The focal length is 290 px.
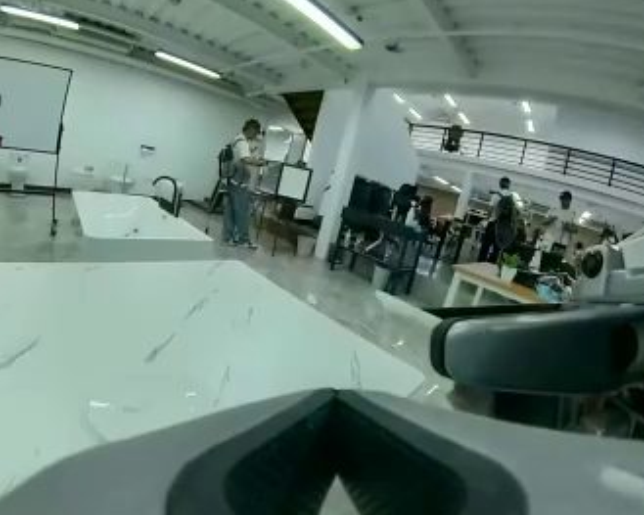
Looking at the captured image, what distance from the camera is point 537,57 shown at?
2217mm

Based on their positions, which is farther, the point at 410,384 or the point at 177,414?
the point at 410,384

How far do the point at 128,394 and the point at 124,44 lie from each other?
18.950ft

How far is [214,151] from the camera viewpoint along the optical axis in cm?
524.0

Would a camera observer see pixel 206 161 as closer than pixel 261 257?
No

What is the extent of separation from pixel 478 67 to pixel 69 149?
20.408 feet

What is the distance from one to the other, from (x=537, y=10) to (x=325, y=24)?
6.156 ft

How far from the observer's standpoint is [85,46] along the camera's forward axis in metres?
3.374

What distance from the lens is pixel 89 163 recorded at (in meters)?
4.186

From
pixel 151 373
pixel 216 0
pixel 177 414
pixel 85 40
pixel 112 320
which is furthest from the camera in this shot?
pixel 85 40

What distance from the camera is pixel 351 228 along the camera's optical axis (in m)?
4.019

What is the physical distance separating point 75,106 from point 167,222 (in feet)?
13.206

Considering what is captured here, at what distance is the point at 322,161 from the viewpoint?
449.1 cm

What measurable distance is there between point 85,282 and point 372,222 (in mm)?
3265

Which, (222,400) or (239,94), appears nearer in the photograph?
(222,400)

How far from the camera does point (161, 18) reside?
3.220m

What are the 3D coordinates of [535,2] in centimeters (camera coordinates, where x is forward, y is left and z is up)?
(150.5, -165.8, 196.4)

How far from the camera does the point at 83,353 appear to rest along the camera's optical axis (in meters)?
0.377

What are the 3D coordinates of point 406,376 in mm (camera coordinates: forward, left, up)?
(545, -163, -235)

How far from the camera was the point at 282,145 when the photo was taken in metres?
5.031

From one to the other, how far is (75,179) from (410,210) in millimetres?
5431

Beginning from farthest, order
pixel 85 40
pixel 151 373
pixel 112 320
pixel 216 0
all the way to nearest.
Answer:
pixel 85 40 > pixel 216 0 > pixel 112 320 > pixel 151 373

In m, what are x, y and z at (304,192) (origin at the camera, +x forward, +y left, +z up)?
(3.746, 0.230, 0.835)
